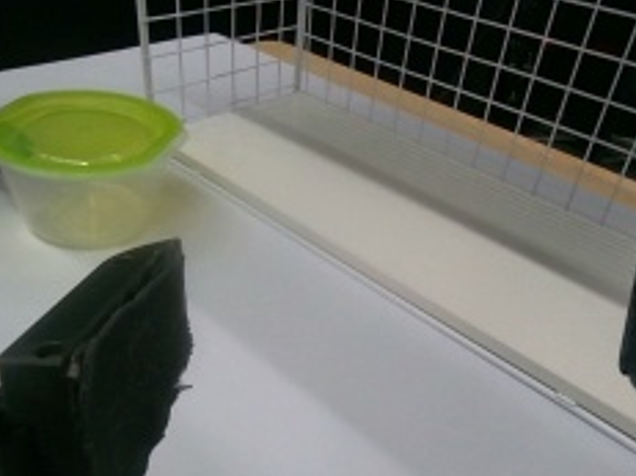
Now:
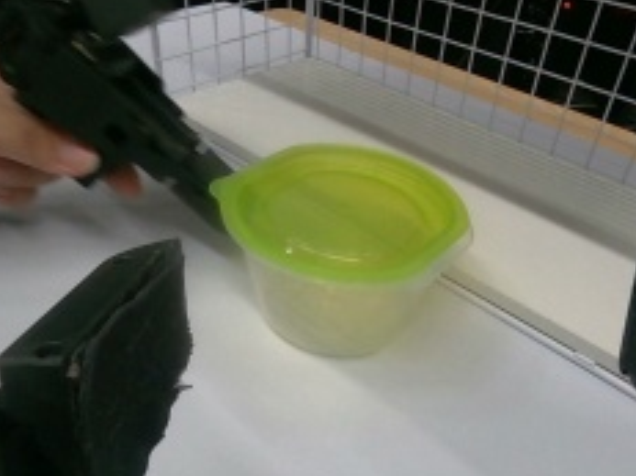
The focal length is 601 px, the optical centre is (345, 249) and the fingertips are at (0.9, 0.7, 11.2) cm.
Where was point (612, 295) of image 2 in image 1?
[593, 337]
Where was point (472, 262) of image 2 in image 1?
[449, 296]
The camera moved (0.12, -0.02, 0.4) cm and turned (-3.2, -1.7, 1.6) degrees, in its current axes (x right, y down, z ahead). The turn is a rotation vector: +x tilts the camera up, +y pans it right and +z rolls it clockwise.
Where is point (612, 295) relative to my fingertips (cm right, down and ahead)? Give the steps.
Same point in image 1: (593, 337)
Lens distortion: small
With the camera's turn undone = (593, 337) rotated by (3.2, 1.7, -1.6) degrees = (614, 297)
Disparity in x = 614 - 612 = 2 px, too small to triangulate
Estimated depth ≈ 30.3 cm
Right of the camera = (x - centre x) × depth / focal length = (612 - 345) × 30.3 / 601 = 13.5 cm
Down from the camera = (y - centre y) × depth / focal length = (295 - 249) × 30.3 / 601 = 2.3 cm
From the fingertips = (right, down, depth) - fingertips = (13.5, 2.3, 30.3) - (0.9, 0.7, 11.2) = (12.6, 1.6, 19.1) cm
If I closed now, would that point be between the fingertips? no
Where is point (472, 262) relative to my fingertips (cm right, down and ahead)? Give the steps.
Same point in image 1: (449, 296)
Lens distortion: small
With the camera's turn undone = (449, 296) rotated by (3.2, 1.7, -1.6) degrees = (468, 259)
Disparity in x = 468 - 472 = -4 px, too small to triangulate
Estimated depth ≈ 31.7 cm
Right of the camera = (x - centre x) × depth / focal length = (472 - 345) × 31.7 / 601 = 6.7 cm
Down from the camera = (y - centre y) × depth / focal length = (262 - 249) × 31.7 / 601 = 0.7 cm
From the fingertips = (right, down, depth) - fingertips = (6.7, 0.7, 31.7) - (0.9, 0.7, 11.2) = (5.8, 0.0, 20.5) cm
If I closed now, would that point be between the fingertips? no
